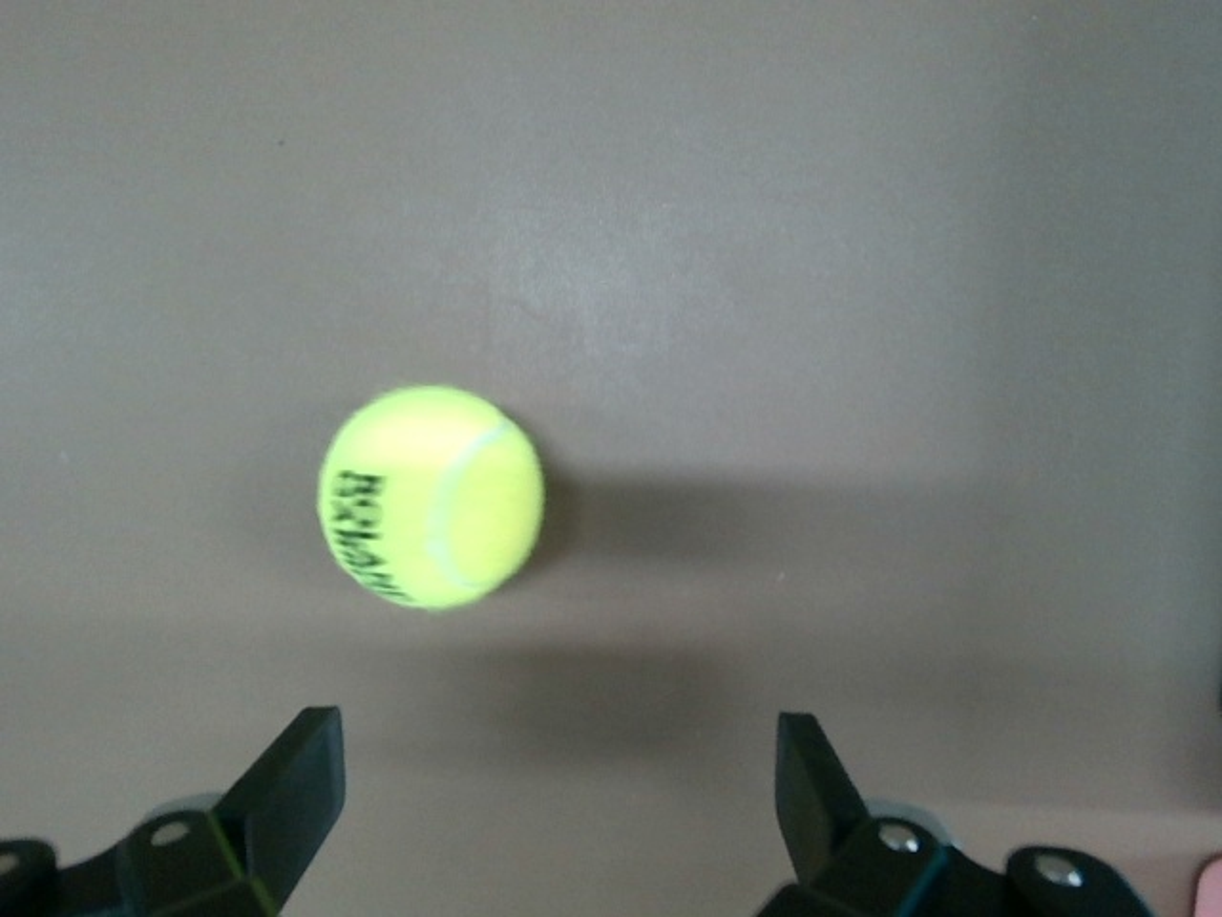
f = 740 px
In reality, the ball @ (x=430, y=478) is 0.07 meters wide.
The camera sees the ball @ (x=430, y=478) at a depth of 0.21 meters.
